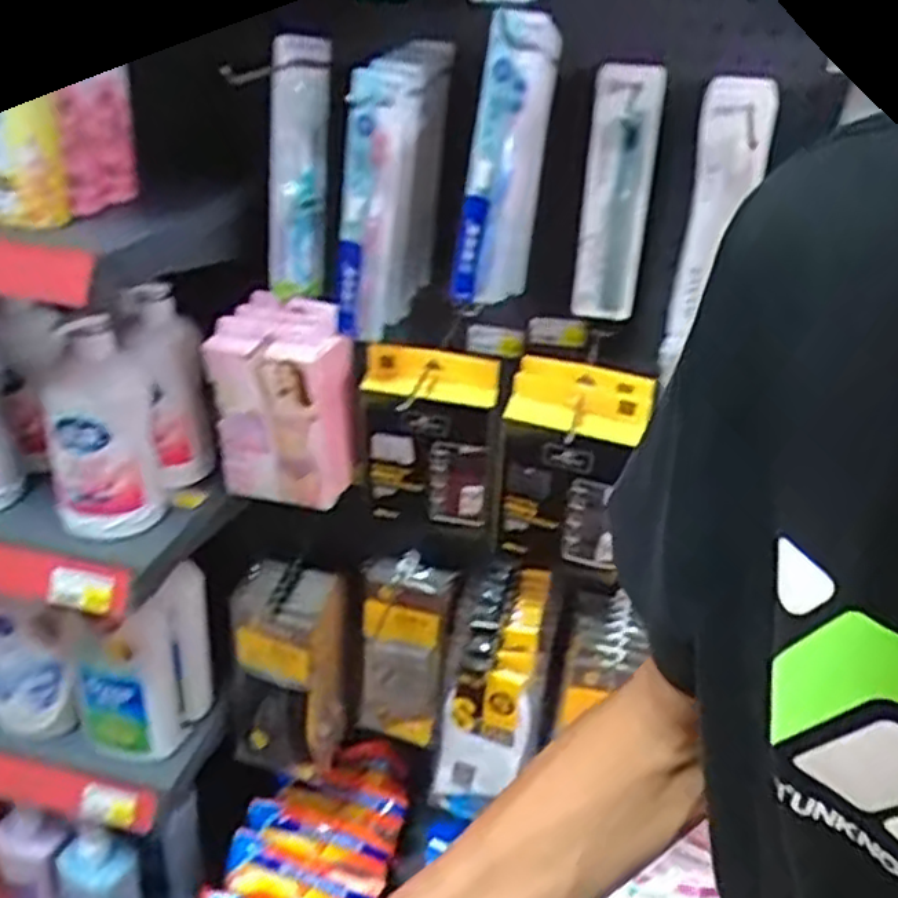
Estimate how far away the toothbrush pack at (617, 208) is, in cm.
84.3
